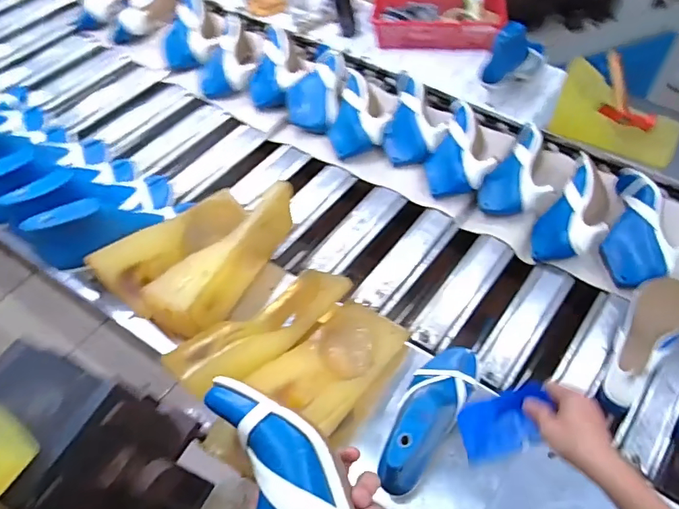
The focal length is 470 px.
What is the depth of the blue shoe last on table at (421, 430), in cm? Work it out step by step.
Edges: (465, 347), (388, 494)
True span ≈ 24.7 cm
Span in the image = √((465 - 388)² + (494 - 347)²) = 166 px
Distance = focal length × true span / span in the image = 470 × 24.7 / 166 = 69.9 cm
